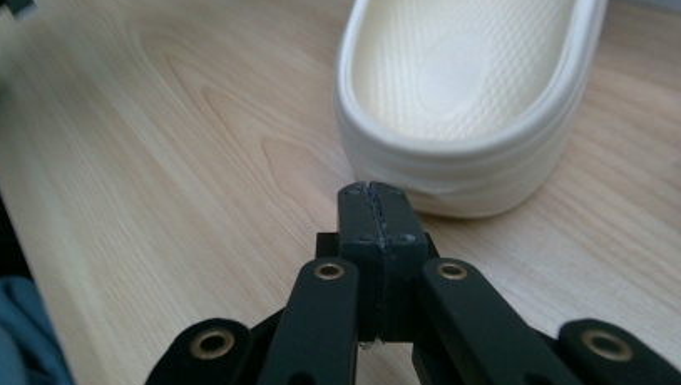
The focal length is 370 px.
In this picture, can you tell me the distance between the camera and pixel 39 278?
0.175 meters

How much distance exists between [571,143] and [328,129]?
0.341 feet

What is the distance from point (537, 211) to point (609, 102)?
6.0 cm

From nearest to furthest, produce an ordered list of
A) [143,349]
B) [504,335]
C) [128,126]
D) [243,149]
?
[504,335] → [143,349] → [243,149] → [128,126]

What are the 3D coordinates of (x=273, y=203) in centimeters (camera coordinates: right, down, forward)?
(-3.0, 0.5, 16.4)

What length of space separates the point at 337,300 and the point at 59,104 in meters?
0.265

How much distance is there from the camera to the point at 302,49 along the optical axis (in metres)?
0.208

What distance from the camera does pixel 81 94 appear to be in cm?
23.7

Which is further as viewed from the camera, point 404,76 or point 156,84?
point 156,84

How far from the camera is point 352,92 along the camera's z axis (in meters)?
0.118

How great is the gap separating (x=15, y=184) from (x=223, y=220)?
144 mm

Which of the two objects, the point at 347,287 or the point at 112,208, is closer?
the point at 347,287

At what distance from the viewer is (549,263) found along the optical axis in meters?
0.127

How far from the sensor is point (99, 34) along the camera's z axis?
0.874ft

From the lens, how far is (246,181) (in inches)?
6.83

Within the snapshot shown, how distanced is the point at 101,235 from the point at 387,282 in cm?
16.3

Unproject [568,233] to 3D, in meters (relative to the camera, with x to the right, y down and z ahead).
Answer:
(0.082, 0.015, 0.130)

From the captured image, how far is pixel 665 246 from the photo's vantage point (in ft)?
0.399

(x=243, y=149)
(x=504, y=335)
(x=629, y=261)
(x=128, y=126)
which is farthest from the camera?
(x=128, y=126)

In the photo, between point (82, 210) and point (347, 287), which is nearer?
point (347, 287)

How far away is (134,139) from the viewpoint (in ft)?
0.672

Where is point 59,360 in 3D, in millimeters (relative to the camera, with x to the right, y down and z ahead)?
(-122, 73, 155)

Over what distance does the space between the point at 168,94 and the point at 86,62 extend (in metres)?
0.090
